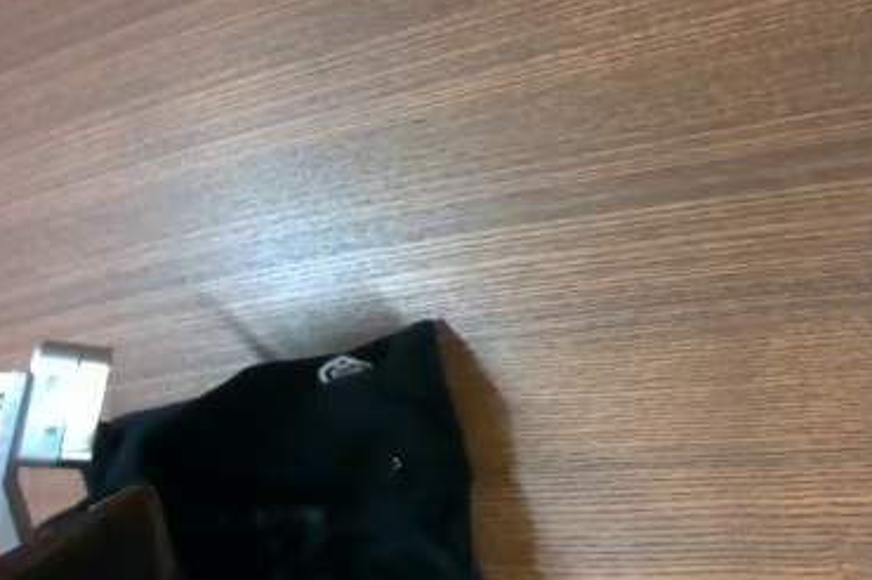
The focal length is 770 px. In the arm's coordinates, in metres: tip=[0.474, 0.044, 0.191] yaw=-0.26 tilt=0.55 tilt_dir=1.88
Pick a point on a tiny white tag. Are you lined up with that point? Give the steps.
Tiny white tag: pixel (340, 366)
Where the gripper would land: (719, 356)
Gap right in the picture ≈ -0.151 m
Gap up in the picture ≈ -0.009 m
Picture right, in the arm's axes = (cos(yaw), sin(yaw)) = (cos(-0.26), sin(-0.26)) = (0.966, -0.257)
Picture up, in the arm's axes = (-sin(yaw), cos(yaw)) = (0.257, 0.966)
Move = gap right * picture right + gap up * picture up = -0.151 * (0.966, -0.257) + (-0.009) * (0.257, 0.966) = (-0.148, 0.030) m
New position = tip + move = (0.474, 0.044) + (-0.148, 0.030) = (0.326, 0.074) m
Distance to move = sqrt((-0.148)^2 + 0.030^2) = 0.151 m
Lined up (within 0.02 m)? 0.151 >= 0.02, so no
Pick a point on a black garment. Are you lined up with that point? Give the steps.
Black garment: pixel (305, 470)
Where the gripper would land: (719, 356)
Gap right in the picture ≈ -0.161 m
Gap up in the picture ≈ -0.050 m
Picture right, in the arm's axes = (cos(yaw), sin(yaw)) = (cos(-0.26), sin(-0.26)) = (0.966, -0.257)
Picture up, in the arm's axes = (-sin(yaw), cos(yaw)) = (0.257, 0.966)
Move = gap right * picture right + gap up * picture up = -0.161 * (0.966, -0.257) + (-0.050) * (0.257, 0.966) = (-0.168, -0.007) m
New position = tip + move = (0.474, 0.044) + (-0.168, -0.007) = (0.306, 0.037) m
Distance to move = sqrt((-0.168)^2 + (-0.007)^2) = 0.168 m
Lined up (within 0.02 m)? 0.168 >= 0.02, so no
